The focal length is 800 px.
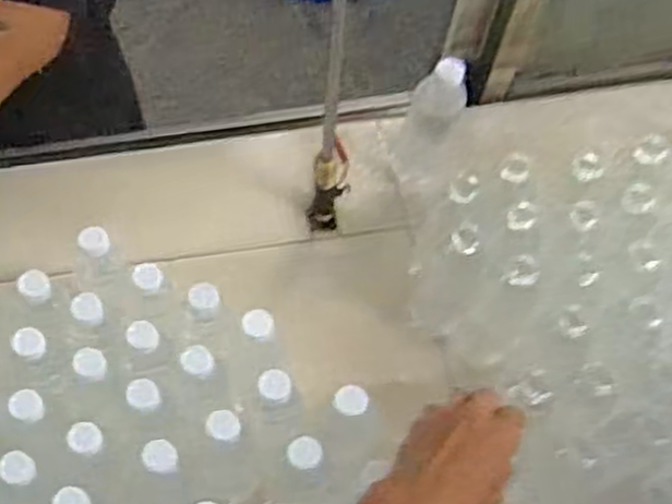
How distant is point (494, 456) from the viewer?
599mm

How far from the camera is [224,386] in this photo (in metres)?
0.734

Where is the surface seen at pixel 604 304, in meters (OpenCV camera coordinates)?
(0.237, 0.051, 0.758)

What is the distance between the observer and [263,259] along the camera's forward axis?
0.897m

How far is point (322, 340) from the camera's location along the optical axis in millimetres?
893

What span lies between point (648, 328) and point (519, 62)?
0.424 m

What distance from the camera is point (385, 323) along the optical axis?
917mm

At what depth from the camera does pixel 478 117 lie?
3.677ft

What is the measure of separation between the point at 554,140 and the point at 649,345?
0.422 metres

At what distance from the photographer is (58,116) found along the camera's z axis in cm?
101.5

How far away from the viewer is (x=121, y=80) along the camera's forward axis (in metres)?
1.124

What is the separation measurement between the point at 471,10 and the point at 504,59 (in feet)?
0.250

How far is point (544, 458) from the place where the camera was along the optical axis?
0.752 m

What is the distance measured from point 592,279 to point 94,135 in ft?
2.097

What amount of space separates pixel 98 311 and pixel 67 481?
0.155 metres

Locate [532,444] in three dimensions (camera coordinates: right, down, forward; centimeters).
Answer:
(17.9, 18.0, 75.7)

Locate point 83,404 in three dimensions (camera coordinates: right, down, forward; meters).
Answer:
(-0.228, 0.137, 0.689)
